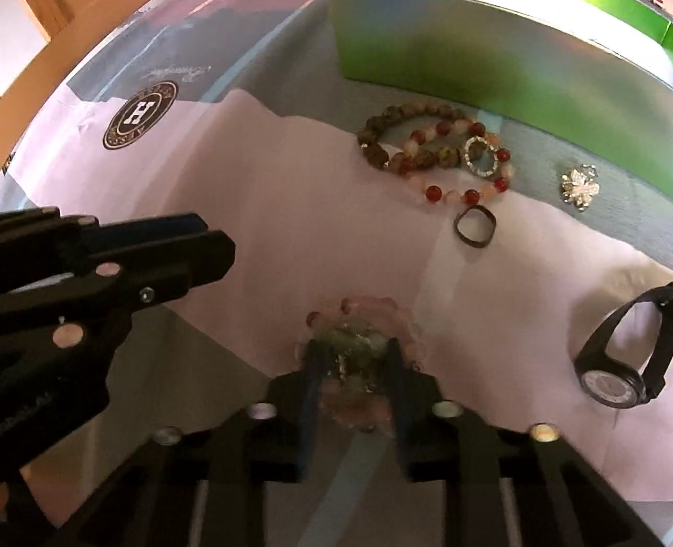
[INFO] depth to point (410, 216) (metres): 0.147
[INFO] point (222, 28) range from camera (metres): 0.252
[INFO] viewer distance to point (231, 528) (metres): 0.043
